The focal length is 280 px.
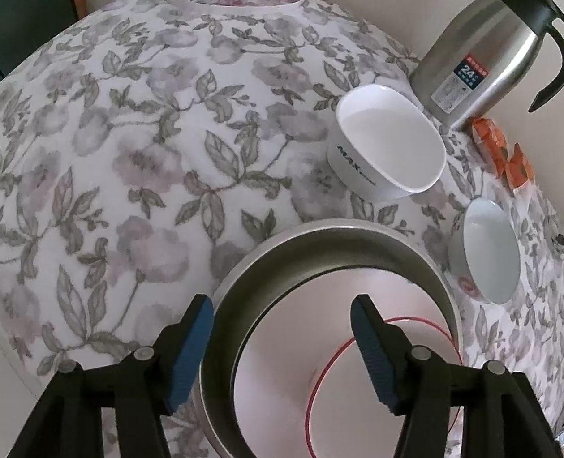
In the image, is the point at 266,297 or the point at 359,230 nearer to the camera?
the point at 266,297

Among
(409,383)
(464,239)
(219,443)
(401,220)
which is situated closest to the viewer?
(409,383)

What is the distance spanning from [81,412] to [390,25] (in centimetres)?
62.0

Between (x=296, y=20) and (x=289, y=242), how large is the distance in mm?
372

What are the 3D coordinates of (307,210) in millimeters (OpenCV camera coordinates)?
(22, -17, 245)

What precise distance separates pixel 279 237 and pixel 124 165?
6.28 inches

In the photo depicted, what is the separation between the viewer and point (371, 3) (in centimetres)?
37.6

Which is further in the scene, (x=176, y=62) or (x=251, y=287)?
(x=176, y=62)

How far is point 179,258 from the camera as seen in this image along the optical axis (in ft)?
0.684

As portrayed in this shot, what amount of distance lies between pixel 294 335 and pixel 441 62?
0.379 m

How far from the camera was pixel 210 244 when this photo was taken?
0.713 ft

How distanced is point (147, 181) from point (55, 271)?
4.74 inches

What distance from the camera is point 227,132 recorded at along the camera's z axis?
9.93 inches

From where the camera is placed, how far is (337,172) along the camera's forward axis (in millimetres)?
258

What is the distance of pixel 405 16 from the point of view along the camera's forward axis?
0.360 m

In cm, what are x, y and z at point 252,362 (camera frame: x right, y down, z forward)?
(-1.9, 8.8, 16.4)

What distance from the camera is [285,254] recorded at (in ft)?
0.661

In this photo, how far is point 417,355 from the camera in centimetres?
7.2

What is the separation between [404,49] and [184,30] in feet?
1.236

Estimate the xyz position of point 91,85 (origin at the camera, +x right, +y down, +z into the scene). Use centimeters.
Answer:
(-22.9, -17.3, 23.8)

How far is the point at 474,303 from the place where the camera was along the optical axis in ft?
0.844

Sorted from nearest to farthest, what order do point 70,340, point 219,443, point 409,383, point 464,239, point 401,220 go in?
1. point 409,383
2. point 219,443
3. point 70,340
4. point 464,239
5. point 401,220

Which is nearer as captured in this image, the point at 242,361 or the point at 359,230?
the point at 242,361
